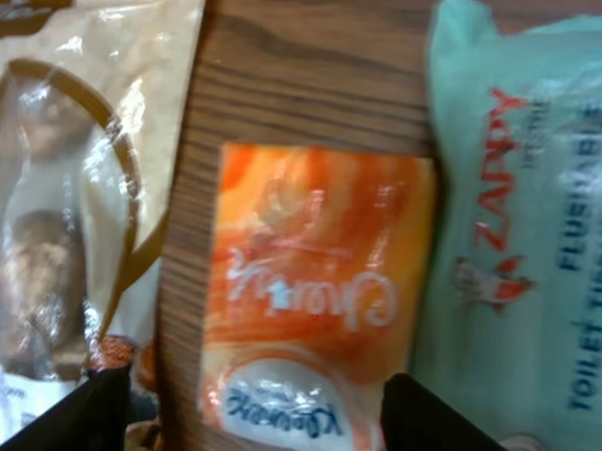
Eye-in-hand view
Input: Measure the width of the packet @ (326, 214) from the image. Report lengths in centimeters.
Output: 5.0 cm
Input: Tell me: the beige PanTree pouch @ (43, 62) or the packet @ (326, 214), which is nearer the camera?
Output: the packet
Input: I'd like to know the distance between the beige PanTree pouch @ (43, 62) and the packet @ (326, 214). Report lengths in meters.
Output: 0.097 m
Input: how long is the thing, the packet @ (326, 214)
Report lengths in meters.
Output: 0.073 m
